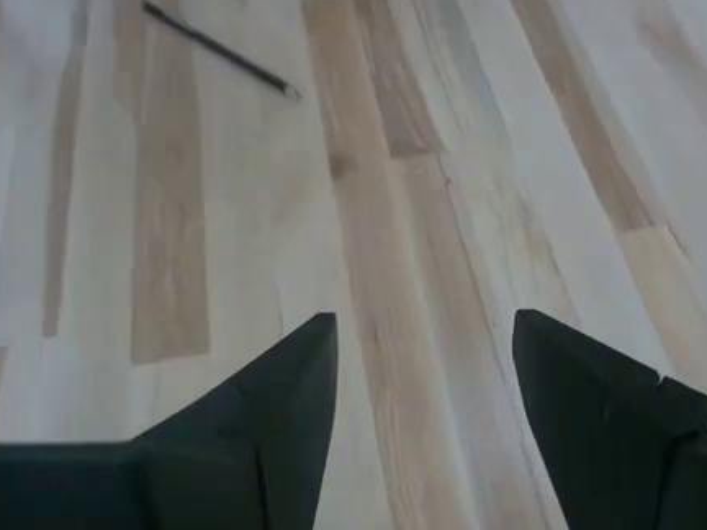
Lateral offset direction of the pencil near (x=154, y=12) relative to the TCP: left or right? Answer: Left.
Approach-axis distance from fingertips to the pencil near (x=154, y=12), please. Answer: Roughly 0.390m.
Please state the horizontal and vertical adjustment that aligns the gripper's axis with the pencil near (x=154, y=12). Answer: Left: 0.199m, up: 0.077m.
